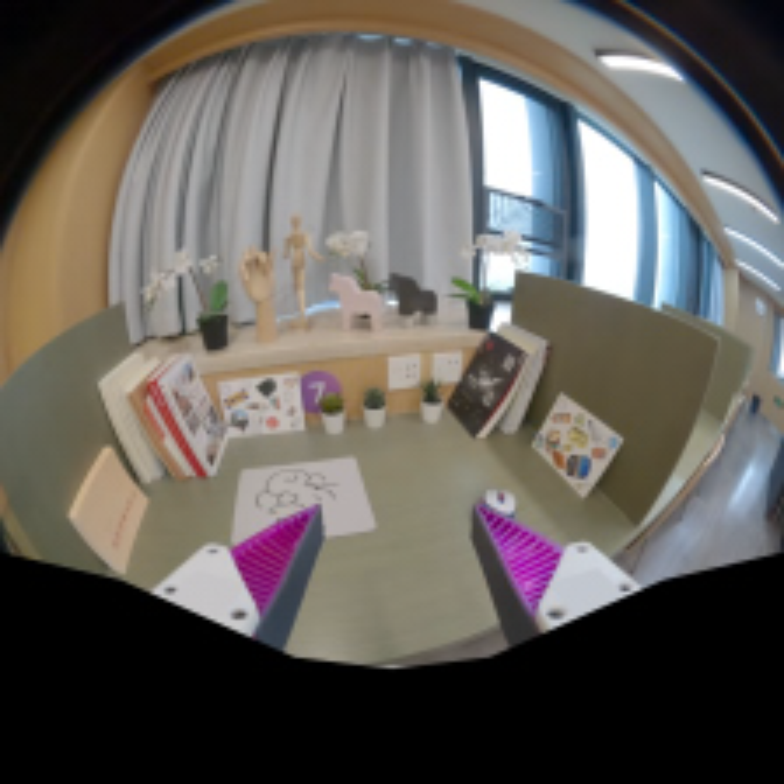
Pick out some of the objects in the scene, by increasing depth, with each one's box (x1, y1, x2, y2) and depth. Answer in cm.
1. white computer mouse: [486, 490, 514, 514], 48.4 cm
2. book: [147, 354, 228, 476], 51.0 cm
3. white paper with drawing: [231, 458, 374, 542], 54.0 cm
4. sticker sheet: [532, 396, 623, 497], 58.4 cm
5. wooden mannequin figure: [238, 248, 276, 343], 63.5 cm
6. book: [497, 322, 550, 434], 64.8 cm
7. white orchid plant: [452, 231, 528, 304], 65.4 cm
8. white orchid plant: [140, 248, 228, 322], 66.5 cm
9. sticker sheet: [217, 374, 304, 438], 71.2 cm
10. small potted plant: [318, 392, 346, 434], 72.0 cm
11. wooden mannequin figure: [284, 217, 326, 329], 73.5 cm
12. book: [448, 332, 528, 438], 73.6 cm
13. small potted plant: [364, 388, 385, 427], 75.5 cm
14. pink horse figurine: [329, 273, 385, 329], 76.0 cm
15. white orchid plant: [326, 231, 385, 294], 77.0 cm
16. black horse figurine: [388, 273, 438, 315], 79.4 cm
17. small potted plant: [420, 378, 444, 424], 79.7 cm

